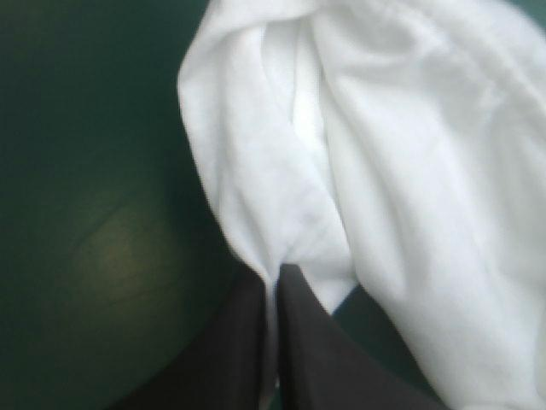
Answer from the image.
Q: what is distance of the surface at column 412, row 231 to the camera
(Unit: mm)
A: 137 mm
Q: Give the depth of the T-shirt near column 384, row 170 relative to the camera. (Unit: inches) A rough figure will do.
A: 5 in
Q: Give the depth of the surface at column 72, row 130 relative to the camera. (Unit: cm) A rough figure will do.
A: 15 cm
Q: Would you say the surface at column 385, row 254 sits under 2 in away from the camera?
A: no
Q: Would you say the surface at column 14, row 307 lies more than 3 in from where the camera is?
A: yes
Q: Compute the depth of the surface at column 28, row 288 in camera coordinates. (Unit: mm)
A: 158 mm
